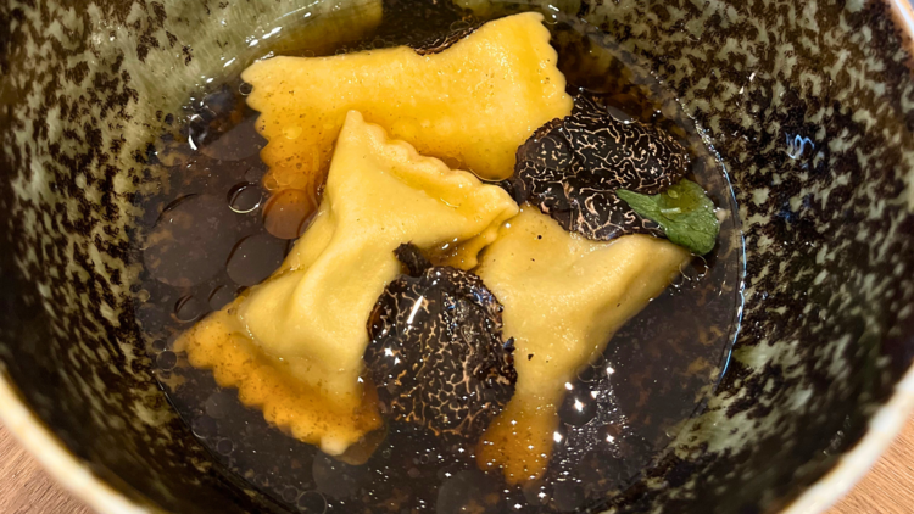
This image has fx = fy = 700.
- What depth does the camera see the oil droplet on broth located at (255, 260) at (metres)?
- 0.120 metres
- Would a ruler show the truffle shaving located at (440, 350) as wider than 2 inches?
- no
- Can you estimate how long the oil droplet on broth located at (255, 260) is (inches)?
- 0.4 inches
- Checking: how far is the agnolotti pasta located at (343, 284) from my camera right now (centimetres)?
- 11.2 centimetres
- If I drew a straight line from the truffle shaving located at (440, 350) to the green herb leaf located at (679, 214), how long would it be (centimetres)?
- 4.8 centimetres
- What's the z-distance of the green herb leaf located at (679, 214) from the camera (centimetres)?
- 12.0 centimetres
